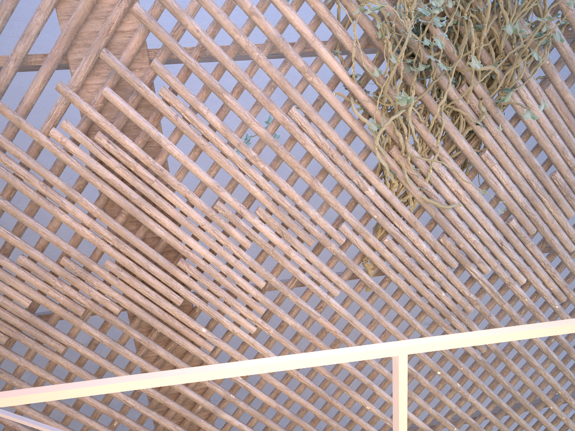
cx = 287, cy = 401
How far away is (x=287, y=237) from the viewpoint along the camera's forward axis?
5.57 feet

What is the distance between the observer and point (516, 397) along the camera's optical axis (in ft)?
7.26

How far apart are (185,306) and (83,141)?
616 mm

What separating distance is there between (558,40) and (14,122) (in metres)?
1.84

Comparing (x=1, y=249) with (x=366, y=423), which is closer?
(x=1, y=249)

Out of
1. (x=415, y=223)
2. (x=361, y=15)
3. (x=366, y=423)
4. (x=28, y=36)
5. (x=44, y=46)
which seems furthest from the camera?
(x=44, y=46)

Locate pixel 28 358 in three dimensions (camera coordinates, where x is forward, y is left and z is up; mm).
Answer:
(1710, 957, 157)

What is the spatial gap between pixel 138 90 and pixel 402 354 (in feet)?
4.94

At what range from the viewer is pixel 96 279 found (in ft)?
5.29

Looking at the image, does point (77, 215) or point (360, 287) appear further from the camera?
point (360, 287)

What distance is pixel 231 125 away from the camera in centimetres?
281

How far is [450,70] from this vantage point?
5.33 ft

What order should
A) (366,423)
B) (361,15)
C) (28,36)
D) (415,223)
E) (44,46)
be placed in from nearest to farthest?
(28,36)
(361,15)
(415,223)
(366,423)
(44,46)

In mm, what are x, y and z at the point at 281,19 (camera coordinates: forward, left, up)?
(1503, 21, 1241)

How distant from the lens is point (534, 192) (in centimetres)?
187

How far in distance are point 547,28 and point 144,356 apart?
174cm

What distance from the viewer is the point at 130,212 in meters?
1.56

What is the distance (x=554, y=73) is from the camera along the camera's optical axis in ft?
5.56

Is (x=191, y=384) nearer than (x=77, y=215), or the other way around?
(x=77, y=215)

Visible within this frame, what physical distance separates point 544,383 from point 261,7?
197 cm

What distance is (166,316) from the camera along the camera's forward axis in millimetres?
1707

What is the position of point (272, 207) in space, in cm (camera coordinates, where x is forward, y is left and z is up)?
(165, 6, 69)

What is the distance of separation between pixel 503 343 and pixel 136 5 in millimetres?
3156
